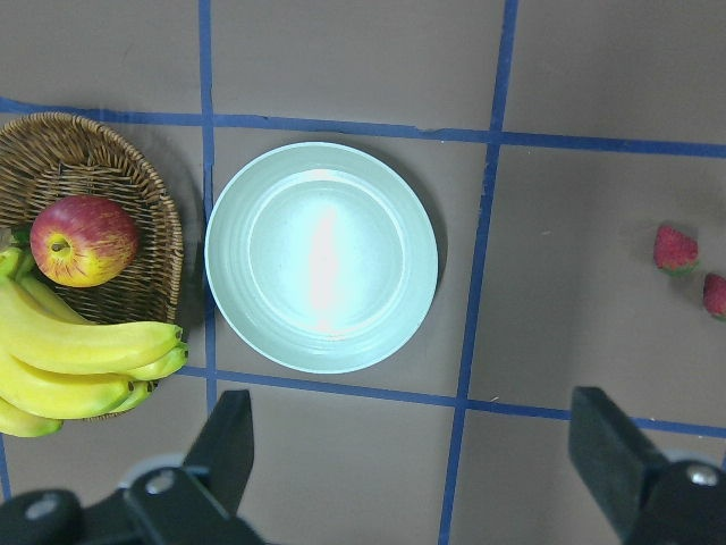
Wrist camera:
### Along the approach direction, how far is the strawberry located at (674,250) past the fingertips? A rough figure will do. Write numbers in words.
twenty-five centimetres

### distance left right from fingers to the strawberry located at (674,250)? A rough figure will do. Write numbers in words.
twenty-one centimetres to the right

